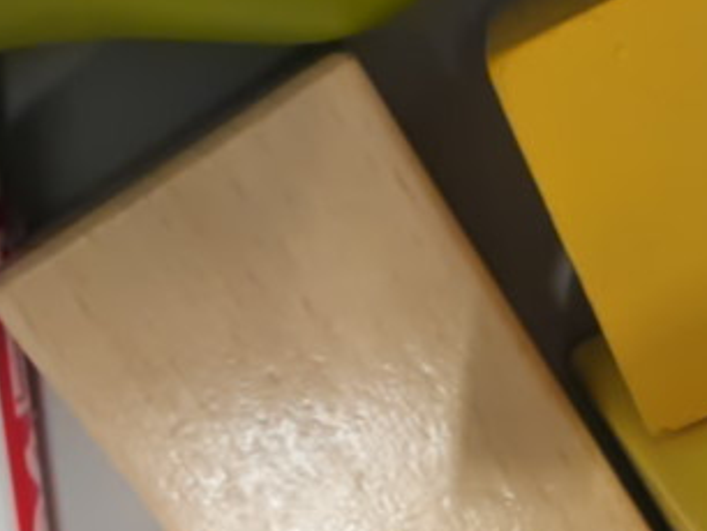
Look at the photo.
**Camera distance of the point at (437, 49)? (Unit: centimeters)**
13.4

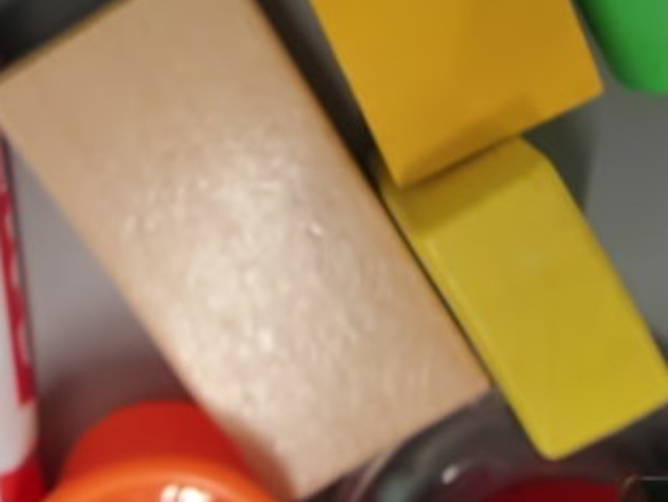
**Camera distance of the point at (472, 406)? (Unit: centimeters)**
20.2

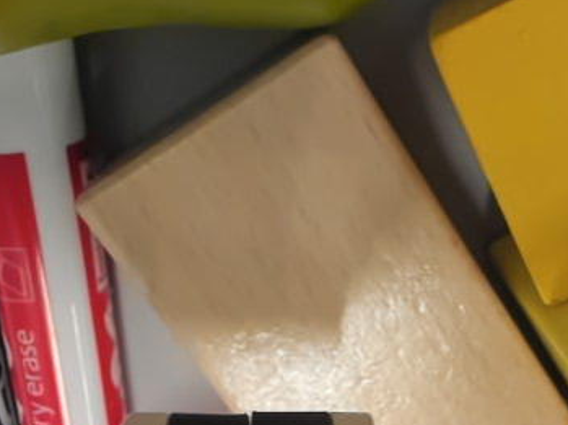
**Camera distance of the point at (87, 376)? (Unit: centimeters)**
13.4

